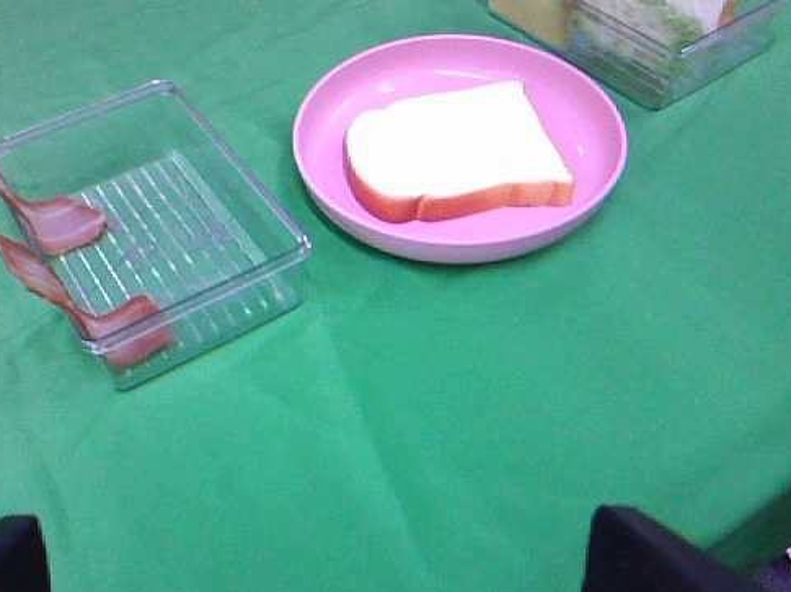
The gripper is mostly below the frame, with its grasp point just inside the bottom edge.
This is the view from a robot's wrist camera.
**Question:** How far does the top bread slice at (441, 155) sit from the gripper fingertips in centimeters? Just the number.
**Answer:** 42.4

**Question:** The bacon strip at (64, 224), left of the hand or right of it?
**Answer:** left

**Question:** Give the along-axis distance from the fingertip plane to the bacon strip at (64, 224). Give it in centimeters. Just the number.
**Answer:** 41.5

